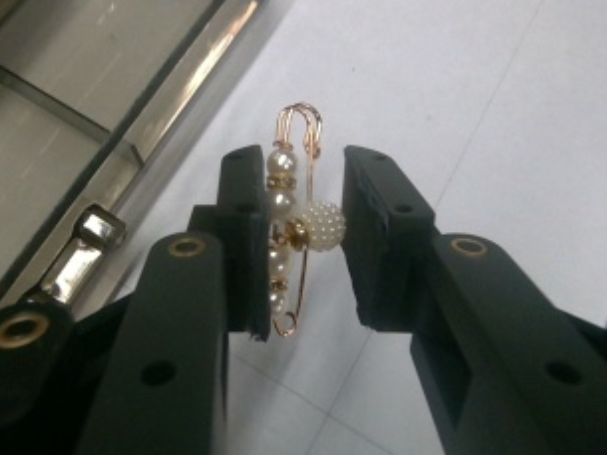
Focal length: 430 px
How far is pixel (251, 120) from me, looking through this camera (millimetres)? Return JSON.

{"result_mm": 140}

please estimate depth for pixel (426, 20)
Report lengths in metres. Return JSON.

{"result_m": 0.158}

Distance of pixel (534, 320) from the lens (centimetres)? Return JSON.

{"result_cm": 6.0}

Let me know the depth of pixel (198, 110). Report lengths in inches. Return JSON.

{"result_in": 5.4}

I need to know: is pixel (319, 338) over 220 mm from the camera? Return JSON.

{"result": false}

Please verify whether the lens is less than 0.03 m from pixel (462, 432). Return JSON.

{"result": false}

